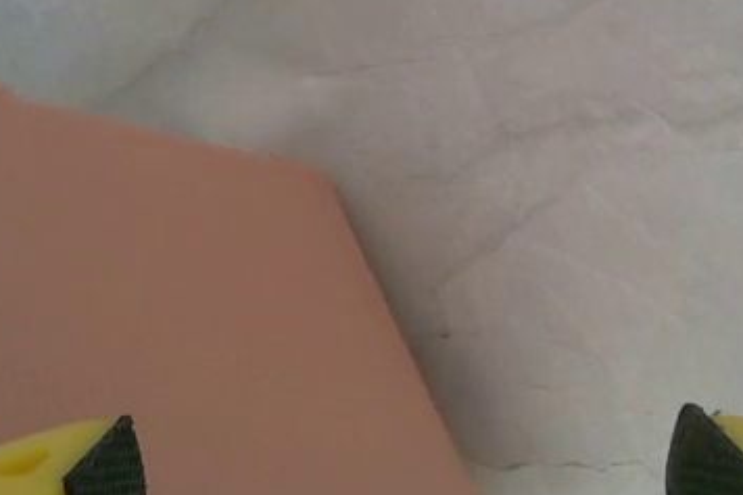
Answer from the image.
| the cardboard at (247, 293) approach depth from the gripper tips | 5.7 inches |
| L/R of the cardboard at (247, 293) w.r.t. gripper | left |
